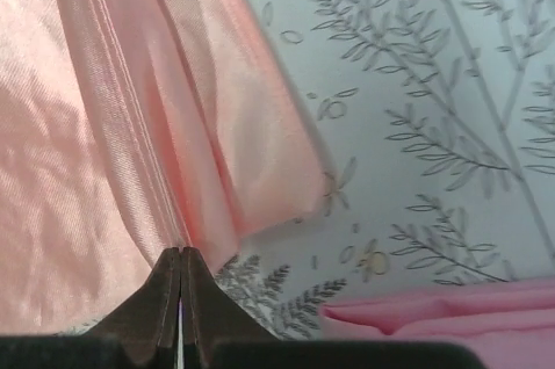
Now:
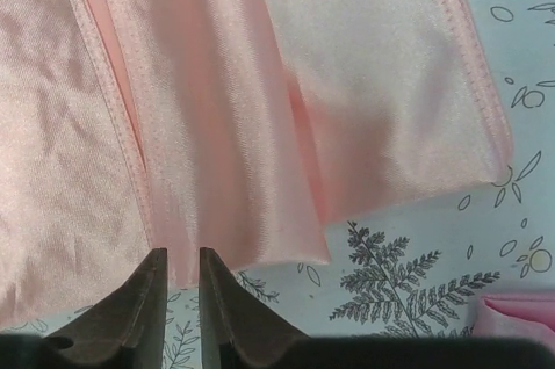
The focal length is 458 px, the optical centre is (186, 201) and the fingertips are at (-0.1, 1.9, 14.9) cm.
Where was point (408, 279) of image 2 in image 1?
[266, 294]
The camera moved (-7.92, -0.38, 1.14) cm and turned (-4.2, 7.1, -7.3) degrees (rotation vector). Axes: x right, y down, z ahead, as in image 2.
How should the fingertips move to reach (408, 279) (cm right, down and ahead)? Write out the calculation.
Same point in image 1: (266, 294)
Lens distortion: small
With the camera's turn undone = (266, 294) rotated by (4.2, -7.1, 7.3) degrees = (198, 264)
Parallax in x = 198 - 408 = -210 px
Pixels from centre = 198 - 186 = 12 px
Depth = (focal length × move right - pixels from centre × move ahead) / parallax = (458 × (-7.92) - 12 × 1.14) / (-210) = (-3627.36 - 13.68) / (-210) = -3641.04 / (-210) = 17.3 cm
Right of the camera = (x - centre x) × depth / focal length = (408 - 186) × 17.3 / 458 = 8.4 cm
Down from the camera = (y - centre y) × depth / focal length = (279 - 201) × 17.3 / 458 = 2.9 cm
Offset = (right, down, depth) - fingertips = (8.4, 2.9, 17.3) - (-0.1, 1.9, 14.9) = (8.5, 1.0, 2.4) cm
If I closed now, would that point be between the fingertips? no
